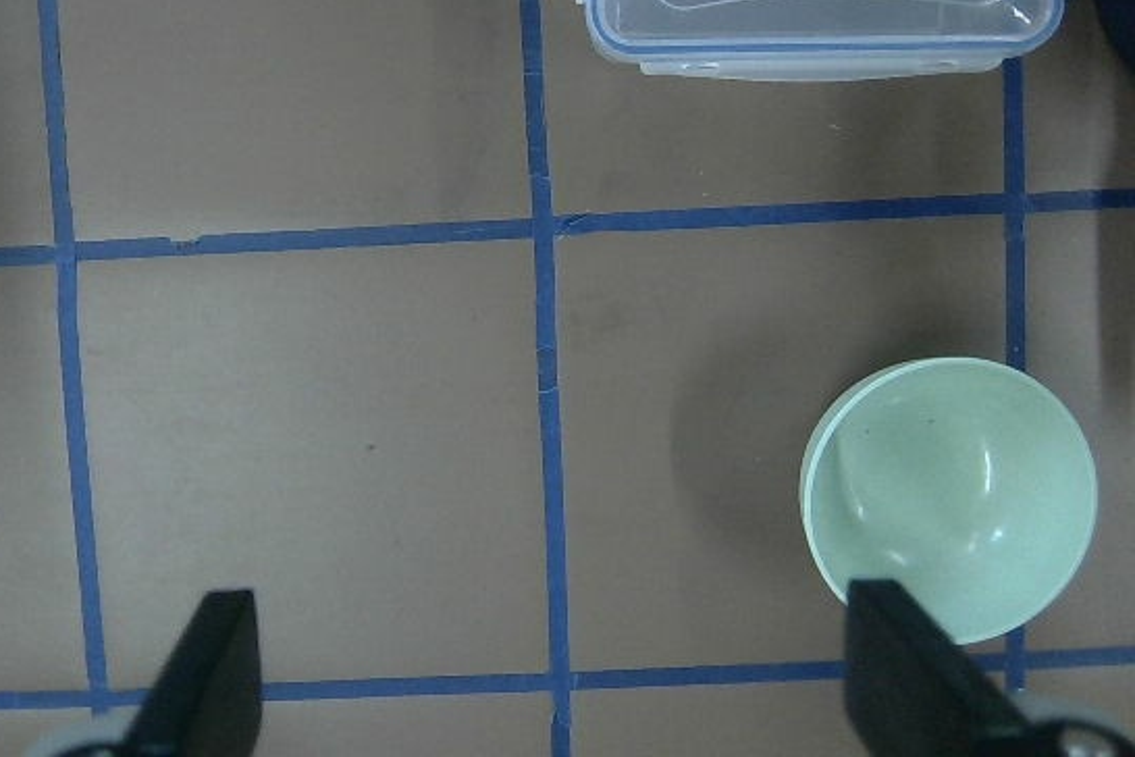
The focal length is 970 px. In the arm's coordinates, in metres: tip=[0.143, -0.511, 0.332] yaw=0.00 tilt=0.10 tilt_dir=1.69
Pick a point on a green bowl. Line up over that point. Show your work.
Green bowl: pixel (948, 485)
Where the gripper would land: (512, 368)
Gap right in the picture ≈ 0.220 m
Gap up in the picture ≈ -0.065 m
Picture right, in the arm's axes = (cos(yaw), sin(yaw)) = (cos(0.00), sin(0.00)) = (1.000, 0.000)
Picture up, in the arm's axes = (-sin(yaw), cos(yaw)) = (0.000, 1.000)
Move = gap right × picture right + gap up × picture up = 0.220 × (1.000, 0.000) + (-0.065) × (0.000, 1.000) = (0.220, -0.065) m
Target = tip + move = (0.143, -0.511) + (0.220, -0.065) = (0.363, -0.576) m
Length of the move = √(0.220² + (-0.065)²) = 0.229 m
Lined up before the move (within 0.02 m)? 0.229 ≥ 0.02, so no
